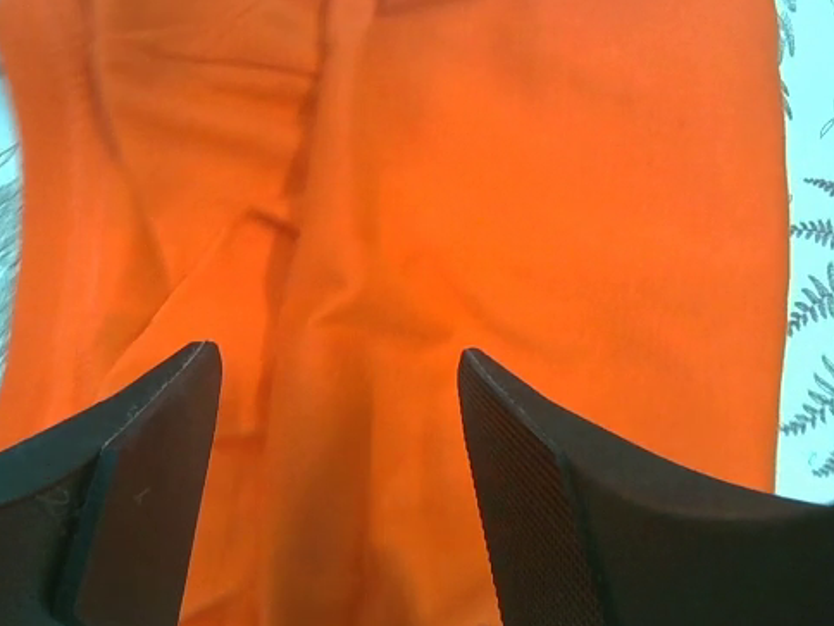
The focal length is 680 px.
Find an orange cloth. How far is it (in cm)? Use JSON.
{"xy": [336, 161], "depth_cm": 19.6}
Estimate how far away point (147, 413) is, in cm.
10.2
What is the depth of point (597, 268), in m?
0.203
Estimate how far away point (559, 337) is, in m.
0.202
